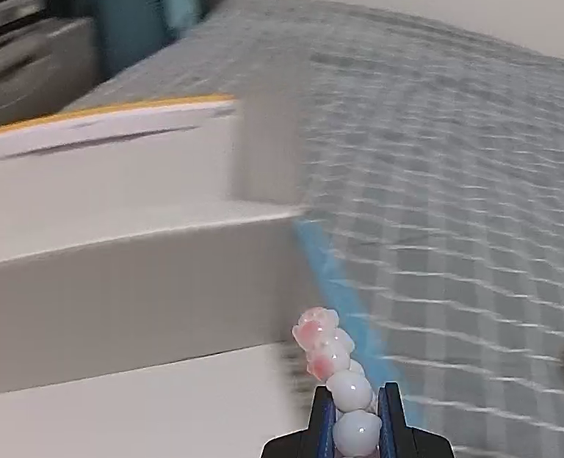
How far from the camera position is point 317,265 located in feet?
0.81

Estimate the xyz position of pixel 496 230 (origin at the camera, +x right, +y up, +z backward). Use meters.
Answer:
(0.246, 0.004, -0.484)

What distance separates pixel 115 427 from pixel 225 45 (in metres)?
0.82

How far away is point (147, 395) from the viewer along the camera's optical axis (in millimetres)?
302

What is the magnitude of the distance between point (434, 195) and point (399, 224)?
3.66 inches

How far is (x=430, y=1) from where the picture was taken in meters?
1.02

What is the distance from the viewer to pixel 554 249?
18.32 inches

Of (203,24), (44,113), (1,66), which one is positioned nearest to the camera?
(1,66)

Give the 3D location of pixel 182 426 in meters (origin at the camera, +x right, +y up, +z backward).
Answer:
(-0.072, -0.131, -0.284)

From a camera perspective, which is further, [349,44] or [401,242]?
[349,44]

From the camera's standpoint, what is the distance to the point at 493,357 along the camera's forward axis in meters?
0.33

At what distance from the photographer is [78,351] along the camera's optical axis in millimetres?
290

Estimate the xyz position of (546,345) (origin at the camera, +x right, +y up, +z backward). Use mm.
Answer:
(234, -100, -344)

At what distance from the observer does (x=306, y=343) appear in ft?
0.43

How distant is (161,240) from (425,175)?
41.9 centimetres

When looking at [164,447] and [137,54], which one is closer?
[164,447]

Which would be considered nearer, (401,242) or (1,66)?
(401,242)

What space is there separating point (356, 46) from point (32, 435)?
0.92 meters

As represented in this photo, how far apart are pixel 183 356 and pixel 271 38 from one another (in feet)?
2.65

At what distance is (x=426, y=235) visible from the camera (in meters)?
0.46

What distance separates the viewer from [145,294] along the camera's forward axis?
0.28 m

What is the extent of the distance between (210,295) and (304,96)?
0.55 meters

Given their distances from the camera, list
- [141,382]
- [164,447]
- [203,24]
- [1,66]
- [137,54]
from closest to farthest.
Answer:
[164,447], [141,382], [1,66], [137,54], [203,24]
